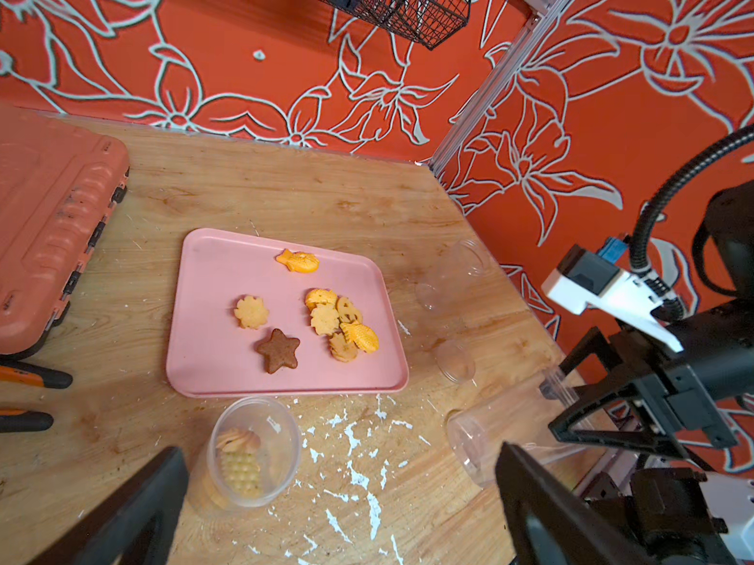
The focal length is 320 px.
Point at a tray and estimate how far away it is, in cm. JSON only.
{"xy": [228, 267], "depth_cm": 44.0}
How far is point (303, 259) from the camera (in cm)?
48.4
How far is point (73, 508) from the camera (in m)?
0.255
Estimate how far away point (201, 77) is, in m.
0.528
